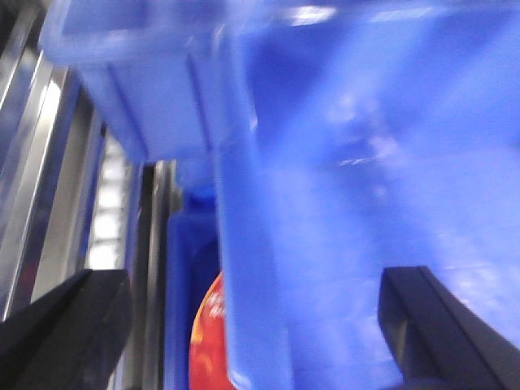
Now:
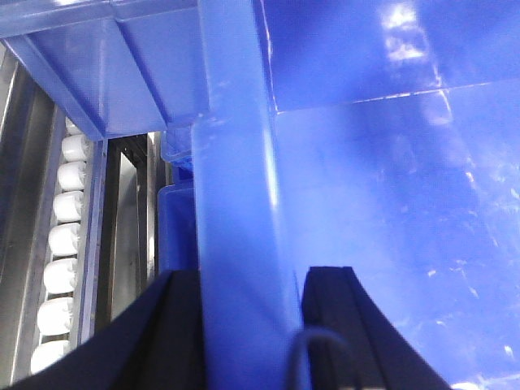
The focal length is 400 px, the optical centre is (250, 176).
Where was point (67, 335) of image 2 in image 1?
hidden
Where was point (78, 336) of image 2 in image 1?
hidden
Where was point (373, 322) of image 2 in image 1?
on the gripper
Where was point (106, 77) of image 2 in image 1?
[161, 105]
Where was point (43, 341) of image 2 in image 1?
hidden
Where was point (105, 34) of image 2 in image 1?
[171, 66]
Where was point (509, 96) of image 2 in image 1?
out of view
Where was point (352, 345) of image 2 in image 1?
on the gripper
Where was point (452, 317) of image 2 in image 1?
hidden
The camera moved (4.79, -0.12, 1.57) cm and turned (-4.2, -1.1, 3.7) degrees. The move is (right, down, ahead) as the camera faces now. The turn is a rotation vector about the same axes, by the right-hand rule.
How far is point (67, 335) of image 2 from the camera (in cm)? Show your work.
In image 1: hidden, so can't triangulate
Estimated depth ≈ 36.1 cm
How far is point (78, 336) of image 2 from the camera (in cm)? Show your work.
In image 1: hidden, so can't triangulate
Estimated depth ≈ 36.6 cm
